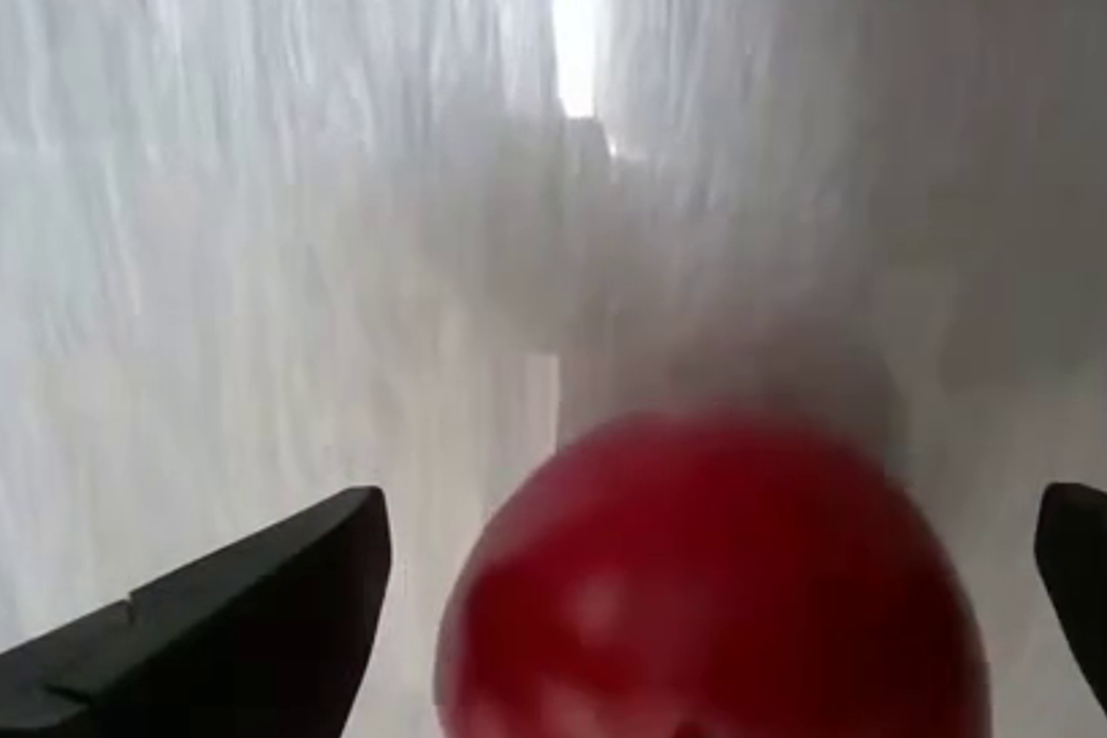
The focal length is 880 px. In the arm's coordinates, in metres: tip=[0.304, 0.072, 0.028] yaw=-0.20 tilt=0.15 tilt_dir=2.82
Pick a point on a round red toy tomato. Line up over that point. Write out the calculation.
Round red toy tomato: pixel (712, 628)
Where the gripper would land: (713, 530)
Offset right in the image ≈ 0.001 m
Offset up in the image ≈ -0.001 m
Image right, in the arm's axes = (cos(yaw), sin(yaw)) = (cos(-0.20), sin(-0.20)) = (0.980, -0.199)
Image up, in the arm's axes = (-sin(yaw), cos(yaw)) = (0.199, 0.980)
Move = offset right * image right + offset up * image up = 0.001 * (0.980, -0.199) + (-0.001) * (0.199, 0.980) = (0.001, -0.001) m
Goal = tip + move = (0.304, 0.072) + (0.001, -0.001) = (0.305, 0.071) m
Distance to move = sqrt(0.001^2 + (-0.001)^2) = 0.001 m
Lined up already (within 0.02 m)? 0.001 < 0.02, so yes
